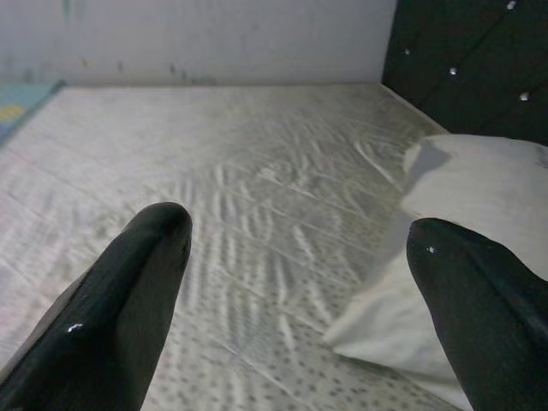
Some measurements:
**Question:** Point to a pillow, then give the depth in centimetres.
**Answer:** (x=480, y=181), 53 cm

